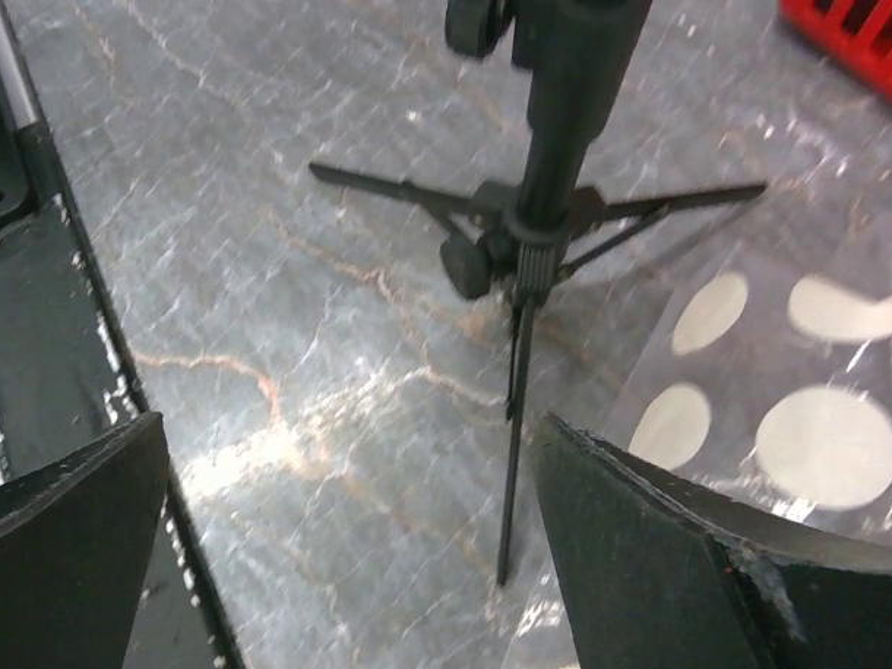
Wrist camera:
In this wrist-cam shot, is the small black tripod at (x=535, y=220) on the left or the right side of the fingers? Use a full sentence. To center on the small black tripod at (x=535, y=220), the arm must translate right.
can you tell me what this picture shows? a black tripod stands on a grey marbled surface in front of two dark gripper fingers, with a spotted sheet to the right, part of something red in the top right corner and a dark object along the left edge.
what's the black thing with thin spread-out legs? a small tripod
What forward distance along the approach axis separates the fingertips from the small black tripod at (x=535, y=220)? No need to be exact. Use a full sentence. Measured along the approach axis, the fingertips are short of the small black tripod at (x=535, y=220) by 7 cm.
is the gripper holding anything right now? no, there's nothing between its fingers.
